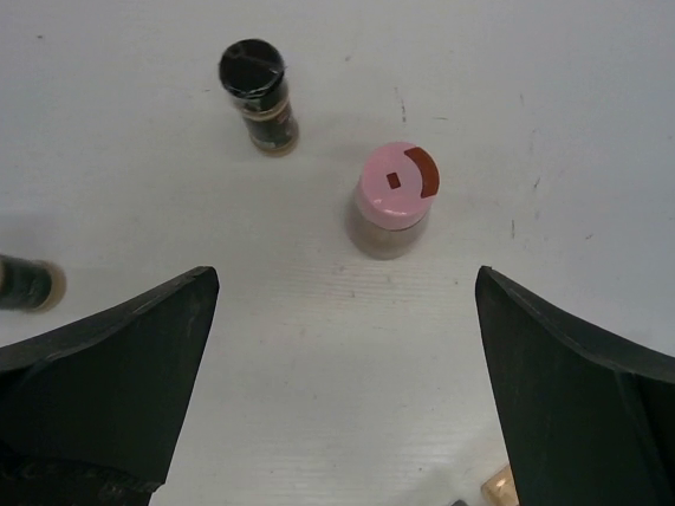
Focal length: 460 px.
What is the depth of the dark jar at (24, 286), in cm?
32.5
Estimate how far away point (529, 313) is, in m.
0.11
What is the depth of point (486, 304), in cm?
14.0
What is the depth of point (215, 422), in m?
0.34
